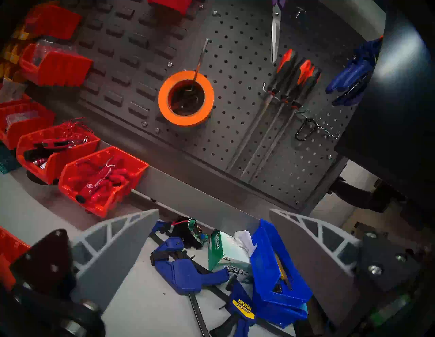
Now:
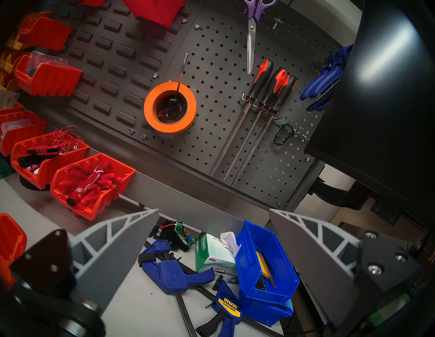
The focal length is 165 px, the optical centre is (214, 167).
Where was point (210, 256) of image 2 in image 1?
[224, 256]
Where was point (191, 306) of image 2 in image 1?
[205, 307]
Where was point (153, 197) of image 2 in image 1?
[166, 193]
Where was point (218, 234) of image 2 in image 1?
[232, 232]
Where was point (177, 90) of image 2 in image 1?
[193, 80]
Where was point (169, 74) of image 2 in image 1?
[185, 63]
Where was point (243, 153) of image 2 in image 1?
[262, 148]
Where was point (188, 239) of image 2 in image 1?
[201, 237]
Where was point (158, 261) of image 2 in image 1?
[171, 260]
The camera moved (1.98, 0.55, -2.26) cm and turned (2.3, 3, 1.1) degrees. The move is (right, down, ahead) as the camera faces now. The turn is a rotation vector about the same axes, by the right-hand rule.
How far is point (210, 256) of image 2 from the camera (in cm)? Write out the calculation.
In image 1: (224, 256)
Lens distortion: small
Corrected for the turn = (224, 256) rotated by (-2.3, -3, -1.1) degrees = (217, 264)
Disparity in y = 264 - 256 = 8 px, too small to triangulate
Depth ≈ 38.8 cm
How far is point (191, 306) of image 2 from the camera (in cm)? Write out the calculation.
In image 1: (205, 307)
Lens distortion: too large to triangulate
Depth ≈ 31.5 cm
